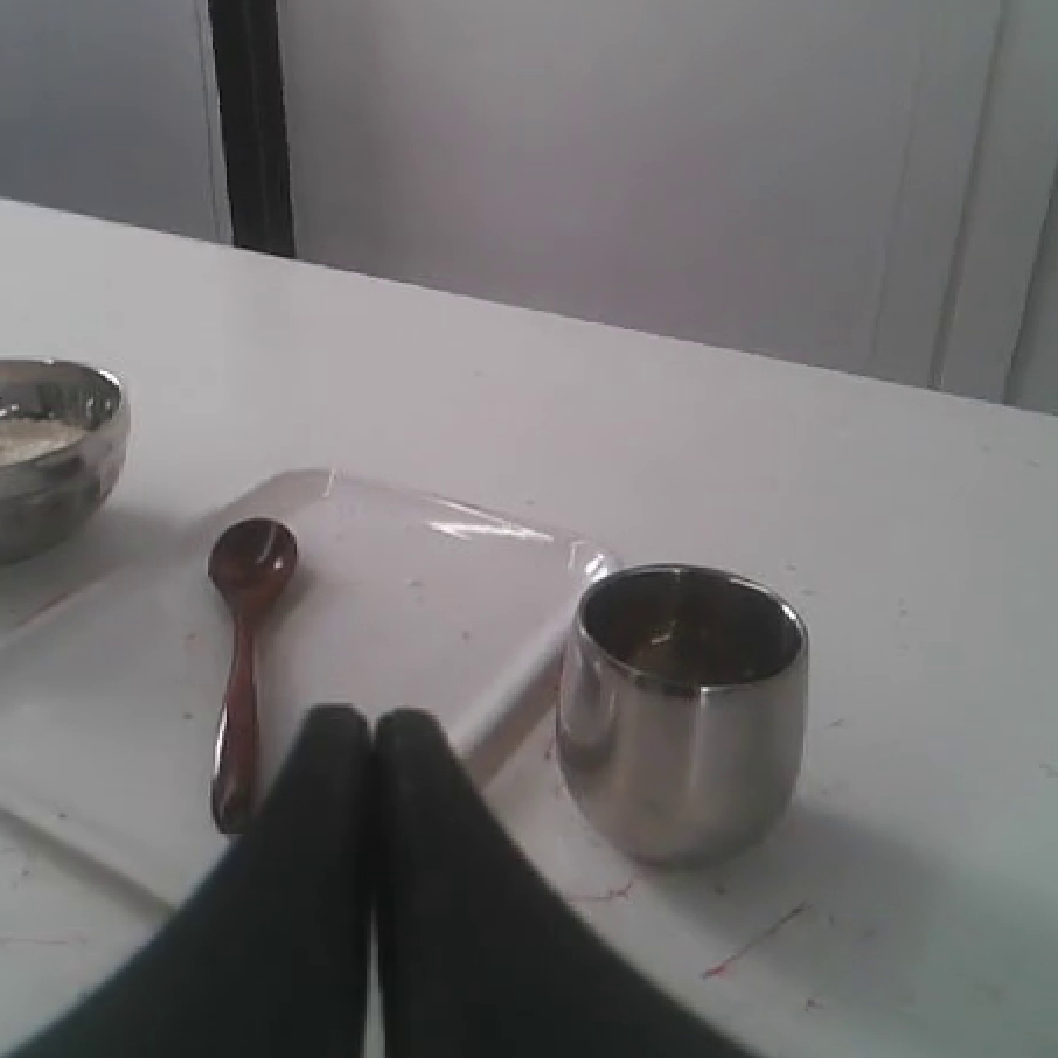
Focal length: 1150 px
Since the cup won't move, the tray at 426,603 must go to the right in the image to meet it.
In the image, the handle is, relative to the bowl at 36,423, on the right.
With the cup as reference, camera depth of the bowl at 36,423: farther.
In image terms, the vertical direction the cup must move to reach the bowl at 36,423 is up.
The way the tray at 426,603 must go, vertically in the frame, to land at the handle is down.
